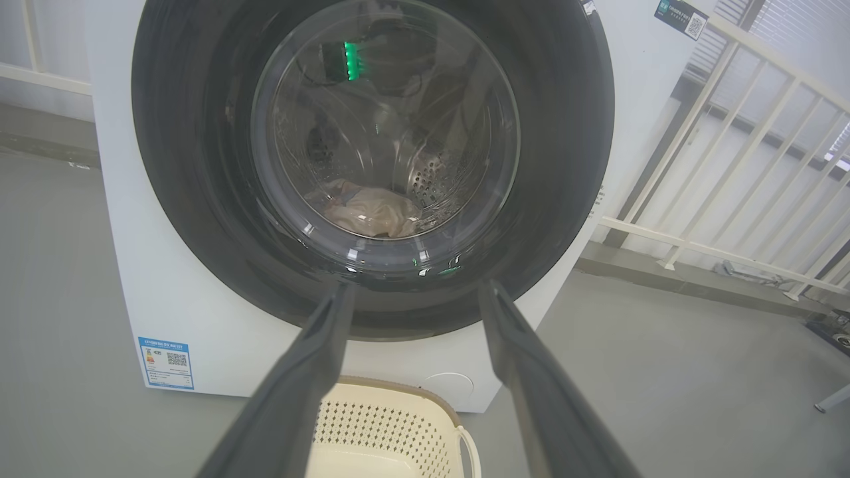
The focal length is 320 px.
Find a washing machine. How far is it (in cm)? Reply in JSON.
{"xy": [390, 128], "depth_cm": 36.8}
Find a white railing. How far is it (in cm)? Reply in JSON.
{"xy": [768, 256], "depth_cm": 167.7}
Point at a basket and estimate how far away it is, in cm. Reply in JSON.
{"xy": [388, 433], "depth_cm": 51.5}
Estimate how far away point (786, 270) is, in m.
1.695
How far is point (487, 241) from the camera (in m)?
0.410
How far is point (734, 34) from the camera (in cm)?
112.0
